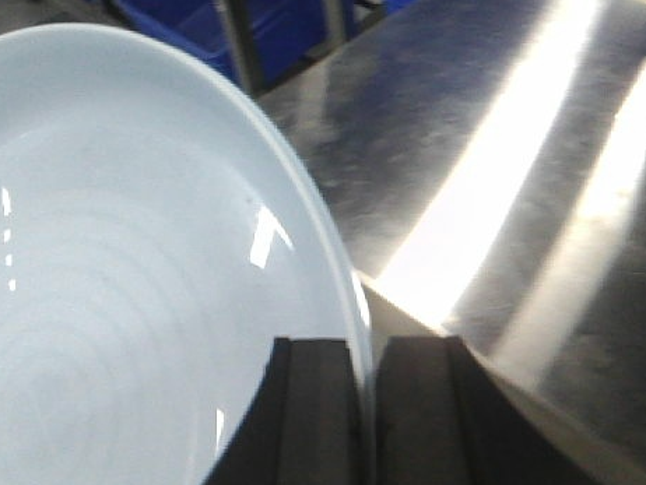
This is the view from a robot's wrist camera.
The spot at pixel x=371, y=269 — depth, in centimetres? 41 centimetres
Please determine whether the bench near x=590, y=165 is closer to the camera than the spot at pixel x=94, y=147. no
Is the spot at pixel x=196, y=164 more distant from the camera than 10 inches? no
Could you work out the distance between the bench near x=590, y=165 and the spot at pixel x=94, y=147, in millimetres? 355 millimetres
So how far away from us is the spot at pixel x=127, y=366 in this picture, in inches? 7 inches
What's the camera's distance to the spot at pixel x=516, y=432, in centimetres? 9 centimetres
